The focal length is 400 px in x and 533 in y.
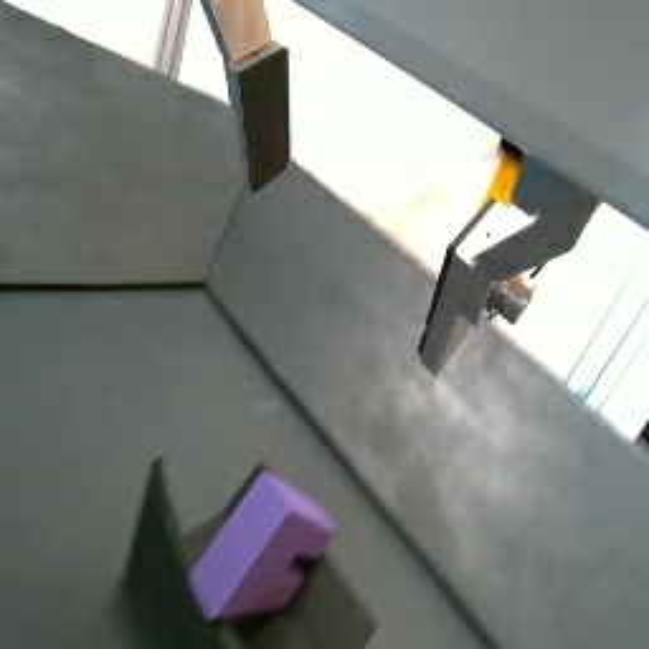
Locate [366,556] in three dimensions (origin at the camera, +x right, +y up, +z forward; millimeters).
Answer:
(43, -149, 343)

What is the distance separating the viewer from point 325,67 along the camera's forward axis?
2.124 ft

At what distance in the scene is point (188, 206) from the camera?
0.520m

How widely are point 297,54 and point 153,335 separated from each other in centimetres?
46.1

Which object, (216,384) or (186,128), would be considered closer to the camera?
(216,384)

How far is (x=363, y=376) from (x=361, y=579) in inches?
6.52

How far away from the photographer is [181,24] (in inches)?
34.39

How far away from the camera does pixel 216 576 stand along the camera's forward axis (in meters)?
0.185

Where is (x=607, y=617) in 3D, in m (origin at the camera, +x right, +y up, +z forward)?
(0.240, -0.181, 0.327)

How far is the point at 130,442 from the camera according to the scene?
0.312 m

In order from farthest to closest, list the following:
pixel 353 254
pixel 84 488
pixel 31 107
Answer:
pixel 353 254, pixel 31 107, pixel 84 488

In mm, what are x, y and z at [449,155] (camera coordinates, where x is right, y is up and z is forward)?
(183, 177, 544)

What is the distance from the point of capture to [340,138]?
63.3cm

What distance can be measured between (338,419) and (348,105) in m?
0.394

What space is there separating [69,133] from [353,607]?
431mm

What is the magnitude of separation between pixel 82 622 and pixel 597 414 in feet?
1.474

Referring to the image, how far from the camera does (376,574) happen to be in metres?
0.334

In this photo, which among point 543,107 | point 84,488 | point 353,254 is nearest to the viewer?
point 543,107

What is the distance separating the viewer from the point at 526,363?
42.4cm

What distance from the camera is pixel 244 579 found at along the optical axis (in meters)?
0.185

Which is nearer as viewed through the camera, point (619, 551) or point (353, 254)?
point (619, 551)

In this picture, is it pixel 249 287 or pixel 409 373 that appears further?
pixel 249 287

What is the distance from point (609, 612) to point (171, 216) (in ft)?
1.767
